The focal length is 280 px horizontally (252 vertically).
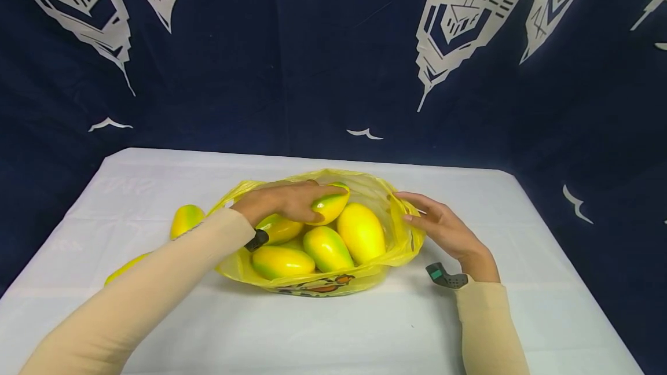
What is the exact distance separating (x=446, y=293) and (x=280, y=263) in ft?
1.00

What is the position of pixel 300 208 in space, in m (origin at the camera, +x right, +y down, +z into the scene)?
(-0.047, 0.032, 0.387)

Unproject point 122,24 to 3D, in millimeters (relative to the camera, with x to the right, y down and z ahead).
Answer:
(-329, -281, 414)

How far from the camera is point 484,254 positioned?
0.42m

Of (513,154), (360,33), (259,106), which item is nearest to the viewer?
(360,33)

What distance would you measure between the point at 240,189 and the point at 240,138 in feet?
0.84

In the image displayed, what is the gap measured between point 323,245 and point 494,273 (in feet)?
0.87

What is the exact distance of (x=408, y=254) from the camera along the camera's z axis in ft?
1.47

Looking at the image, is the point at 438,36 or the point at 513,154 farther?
the point at 513,154

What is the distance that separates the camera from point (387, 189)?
483mm

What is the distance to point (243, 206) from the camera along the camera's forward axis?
34.0cm

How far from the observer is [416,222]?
0.45 meters

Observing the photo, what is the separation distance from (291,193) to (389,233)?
0.23m

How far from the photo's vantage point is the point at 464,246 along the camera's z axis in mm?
428

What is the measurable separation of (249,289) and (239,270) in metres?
0.08

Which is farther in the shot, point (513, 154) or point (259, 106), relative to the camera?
point (513, 154)

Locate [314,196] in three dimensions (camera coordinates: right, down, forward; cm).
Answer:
(-2.9, 1.5, 42.3)

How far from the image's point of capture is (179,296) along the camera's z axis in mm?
283

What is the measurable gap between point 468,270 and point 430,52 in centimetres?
40.7

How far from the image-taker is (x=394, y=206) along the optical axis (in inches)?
19.16

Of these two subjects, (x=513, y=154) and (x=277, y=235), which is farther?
(x=513, y=154)

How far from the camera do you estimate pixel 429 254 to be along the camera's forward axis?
0.55m

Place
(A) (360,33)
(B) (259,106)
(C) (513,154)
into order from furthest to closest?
(C) (513,154)
(B) (259,106)
(A) (360,33)
